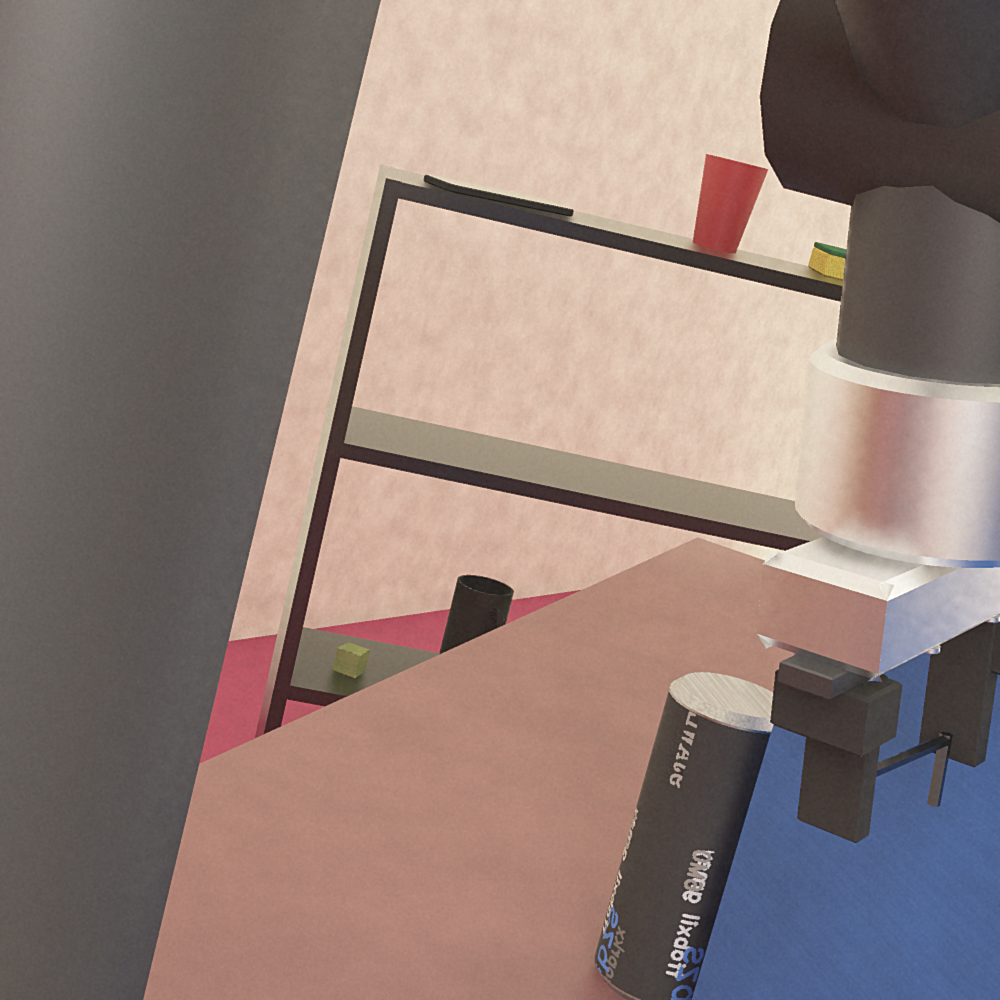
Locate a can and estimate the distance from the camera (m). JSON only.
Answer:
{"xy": [684, 836], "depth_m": 0.677}

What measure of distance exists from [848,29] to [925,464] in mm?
105

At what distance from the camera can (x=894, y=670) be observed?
1.873ft

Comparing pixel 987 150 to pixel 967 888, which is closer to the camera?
pixel 987 150

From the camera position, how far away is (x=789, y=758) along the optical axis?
24.60 inches

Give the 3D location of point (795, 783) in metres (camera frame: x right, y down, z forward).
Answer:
(0.108, 0.104, 0.618)

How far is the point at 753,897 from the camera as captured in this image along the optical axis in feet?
2.081

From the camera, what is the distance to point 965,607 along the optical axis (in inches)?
17.13

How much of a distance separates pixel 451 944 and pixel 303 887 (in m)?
0.069

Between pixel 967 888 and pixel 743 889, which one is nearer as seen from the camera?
pixel 967 888

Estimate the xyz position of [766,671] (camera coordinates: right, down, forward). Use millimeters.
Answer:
(187, 121, 1187)

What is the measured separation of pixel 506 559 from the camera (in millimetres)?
4242

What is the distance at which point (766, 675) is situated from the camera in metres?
1.178

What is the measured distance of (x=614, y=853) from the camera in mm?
836

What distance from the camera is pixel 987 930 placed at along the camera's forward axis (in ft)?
1.664

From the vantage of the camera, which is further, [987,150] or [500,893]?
[500,893]

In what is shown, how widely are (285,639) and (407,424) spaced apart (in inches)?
11.50

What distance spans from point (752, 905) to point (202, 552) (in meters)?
0.510
